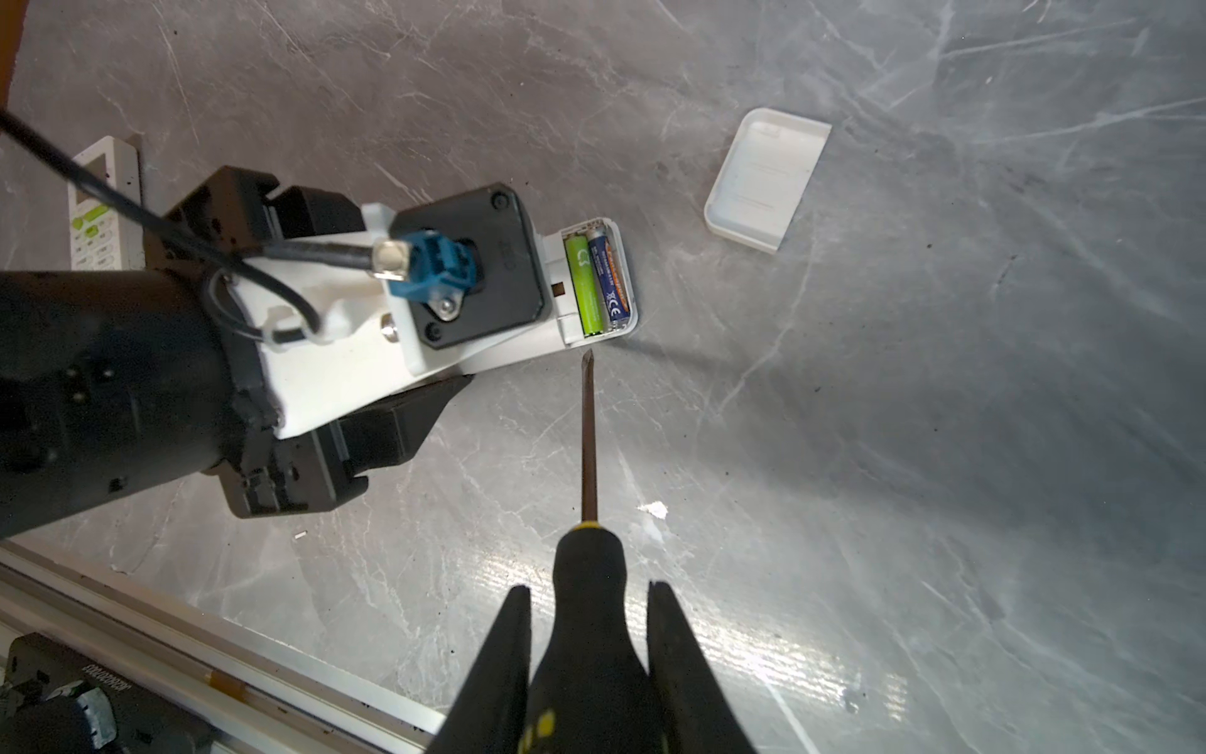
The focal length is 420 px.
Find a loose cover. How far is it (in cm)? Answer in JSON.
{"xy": [767, 180], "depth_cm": 19.7}
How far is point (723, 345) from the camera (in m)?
0.198
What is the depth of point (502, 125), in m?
0.241
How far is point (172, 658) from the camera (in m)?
0.291
